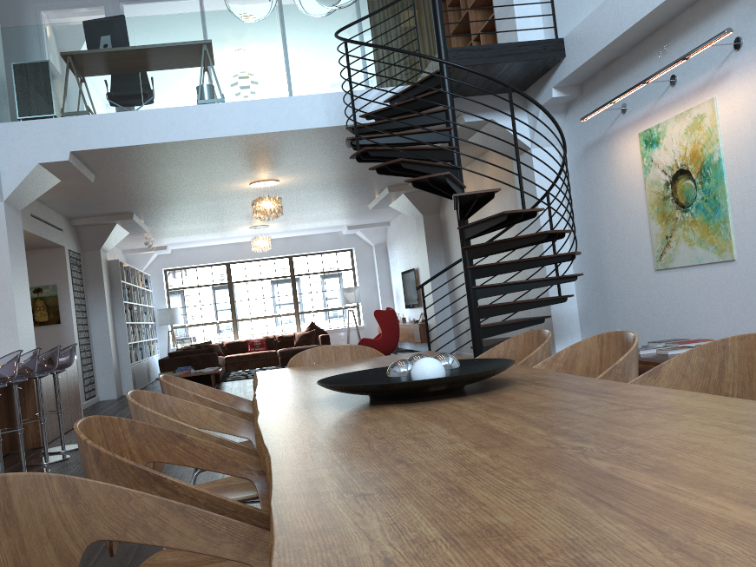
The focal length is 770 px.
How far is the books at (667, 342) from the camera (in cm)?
613.8
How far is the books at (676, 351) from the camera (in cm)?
549.0
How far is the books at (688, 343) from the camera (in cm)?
581.9
